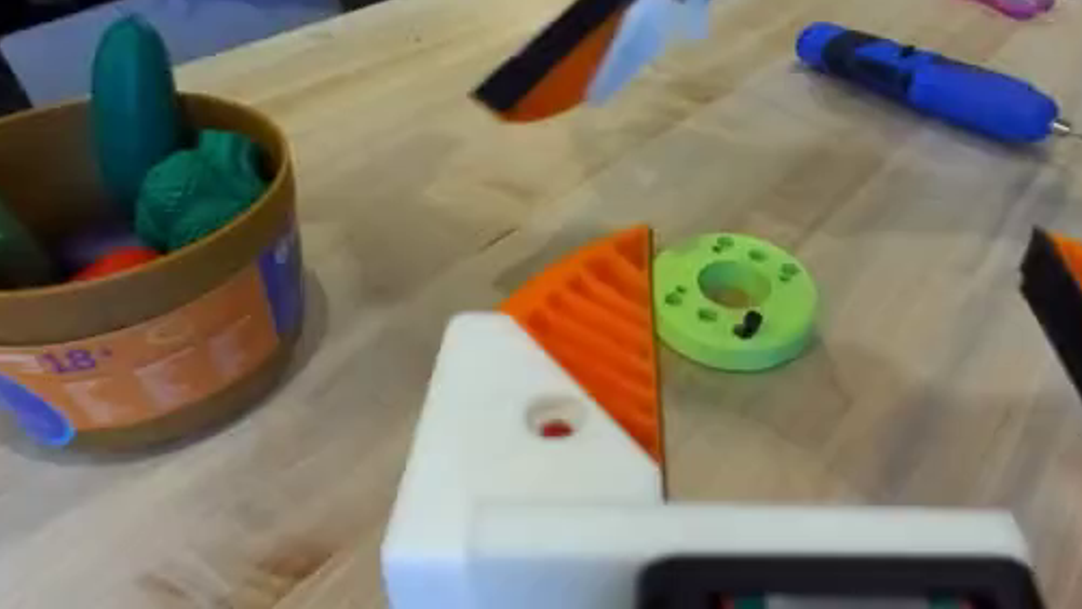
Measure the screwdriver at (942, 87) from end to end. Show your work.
Real size: about 22.5 cm
Edge pixels: (797, 39), (1073, 131)
Size in the image = sqrt((1073 - 797)^2 + (131 - 39)^2) = 291 px
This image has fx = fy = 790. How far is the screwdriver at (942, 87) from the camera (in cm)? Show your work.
Depth = focal length * real size / size in the image = 790 * 22.5 / 291 = 61.1 cm
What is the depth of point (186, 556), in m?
0.289
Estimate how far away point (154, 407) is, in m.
0.303
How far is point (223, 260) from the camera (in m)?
0.287
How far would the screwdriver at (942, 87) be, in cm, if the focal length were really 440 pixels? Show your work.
Depth = focal length * real size / size in the image = 440 * 22.5 / 291 = 34.0 cm
